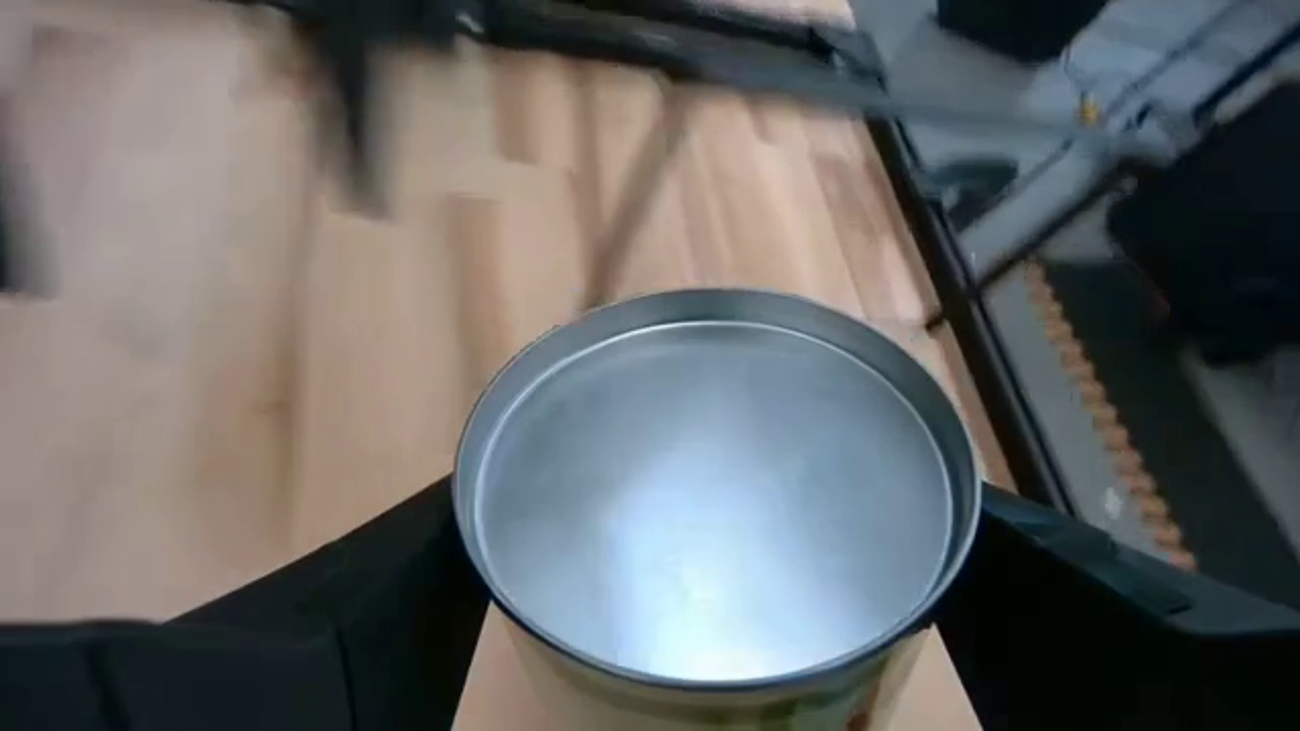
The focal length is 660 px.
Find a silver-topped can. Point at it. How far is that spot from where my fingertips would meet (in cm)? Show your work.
Where the fingertips would meet: pixel (711, 480), depth ≈ 10.9 cm
Silver-topped can: pixel (716, 488), depth ≈ 9.6 cm
Forward = object depth − fingertip depth = 9.6 − 10.9 = -1.3 cm
Right of the fingertips ≈ -0.1 cm
Down from the fingertips ≈ -0.1 cm
Straight-line distance = √(forward² + right² + down²) = √((-1.3)² + (-0.1)² + (-0.1)²) = 1.3 cm
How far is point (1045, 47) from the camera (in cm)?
220.5
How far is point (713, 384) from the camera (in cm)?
10.9
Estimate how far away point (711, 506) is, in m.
0.094
